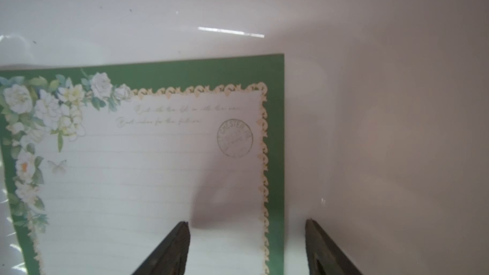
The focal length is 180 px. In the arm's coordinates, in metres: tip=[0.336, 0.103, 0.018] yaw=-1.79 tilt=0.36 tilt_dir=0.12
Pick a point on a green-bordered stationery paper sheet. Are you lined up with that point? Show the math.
Green-bordered stationery paper sheet: pixel (136, 148)
Spot straight below the gripper: (251, 221)
Gap right in the picture ≈ -0.065 m
Gap up in the picture ≈ 0.039 m
Picture right, in the arm's axes = (cos(yaw), sin(yaw)) = (cos(-1.79), sin(-1.79)) = (-0.217, -0.976)
Picture up, in the arm's axes = (-sin(yaw), cos(yaw)) = (0.976, -0.217)
Move = gap right · picture right + gap up · picture up = -0.065 · (-0.217, -0.976) + 0.039 · (0.976, -0.217) = (0.052, 0.055) m
Goal = tip + move = (0.336, 0.103) + (0.052, 0.055) = (0.388, 0.158) m
Length of the move = √(0.052² + 0.055²) = 0.076 m
Lined up (within 0.02 m)? 0.076 ≥ 0.02, so no
